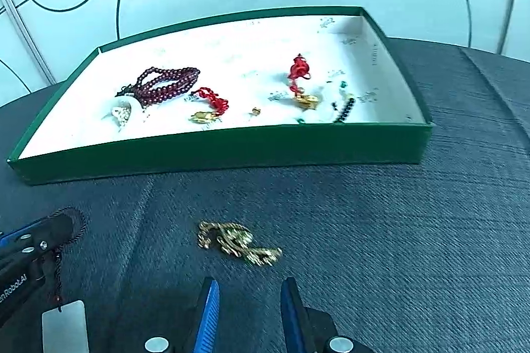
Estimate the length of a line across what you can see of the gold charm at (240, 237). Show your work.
True size ≈ 1.7 cm
Endpoints: (234, 256), (244, 227)
Apparent size = √((244 − 234)² + (256 − 227)²) = 31 px
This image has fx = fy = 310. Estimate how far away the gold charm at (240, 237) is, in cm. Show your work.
Depth = focal length × true size / apparent size = 310 × 1.7 / 31 = 17.0 cm
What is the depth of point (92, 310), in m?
0.16
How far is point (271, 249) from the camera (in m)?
0.16
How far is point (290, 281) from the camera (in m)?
0.11
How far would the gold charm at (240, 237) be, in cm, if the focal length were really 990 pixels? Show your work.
Depth = focal length × true size / apparent size = 990 × 1.7 / 31 = 54.3 cm
